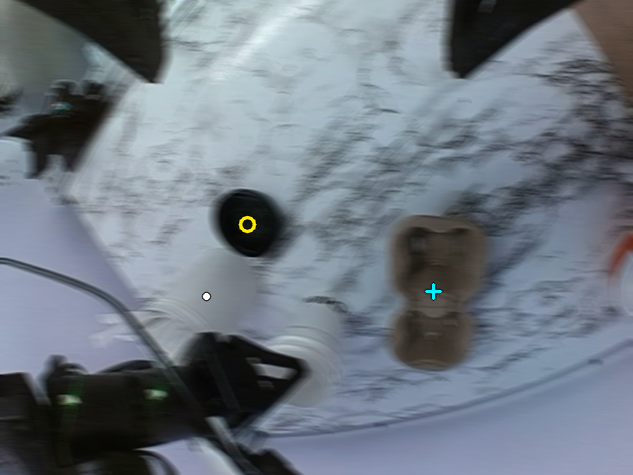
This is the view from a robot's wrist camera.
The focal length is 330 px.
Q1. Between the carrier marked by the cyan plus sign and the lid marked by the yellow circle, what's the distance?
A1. ~24.6 centimetres

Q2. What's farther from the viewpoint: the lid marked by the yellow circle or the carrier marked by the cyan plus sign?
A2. the lid

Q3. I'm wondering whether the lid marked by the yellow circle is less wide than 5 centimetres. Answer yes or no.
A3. no

